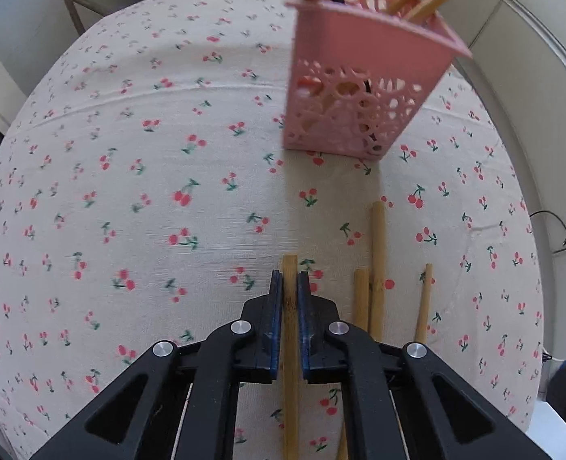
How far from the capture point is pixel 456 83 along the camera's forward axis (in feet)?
0.671

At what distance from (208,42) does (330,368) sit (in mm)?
255

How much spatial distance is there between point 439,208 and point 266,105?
14.7 centimetres

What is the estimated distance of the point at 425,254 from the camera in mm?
146

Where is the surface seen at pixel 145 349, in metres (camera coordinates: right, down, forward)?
(-0.080, 0.070, 0.118)

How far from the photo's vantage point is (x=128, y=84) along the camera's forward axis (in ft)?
0.541

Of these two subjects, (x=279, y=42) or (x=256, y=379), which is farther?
(x=279, y=42)

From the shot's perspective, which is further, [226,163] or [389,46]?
[226,163]

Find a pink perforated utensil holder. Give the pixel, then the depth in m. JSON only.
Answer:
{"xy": [356, 87], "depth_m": 0.098}

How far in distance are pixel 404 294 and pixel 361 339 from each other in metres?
0.083

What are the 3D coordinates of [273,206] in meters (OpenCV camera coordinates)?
(-0.006, -0.014, 0.146)

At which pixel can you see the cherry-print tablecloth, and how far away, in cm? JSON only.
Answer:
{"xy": [129, 197], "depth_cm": 14.0}

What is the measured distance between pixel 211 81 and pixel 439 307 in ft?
0.776

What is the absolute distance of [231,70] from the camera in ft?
0.570

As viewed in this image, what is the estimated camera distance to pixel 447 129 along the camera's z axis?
0.178 m

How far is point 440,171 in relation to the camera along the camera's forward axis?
0.538 ft

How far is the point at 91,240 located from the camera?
0.428ft

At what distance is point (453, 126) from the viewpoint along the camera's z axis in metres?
0.180

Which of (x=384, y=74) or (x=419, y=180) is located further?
(x=419, y=180)
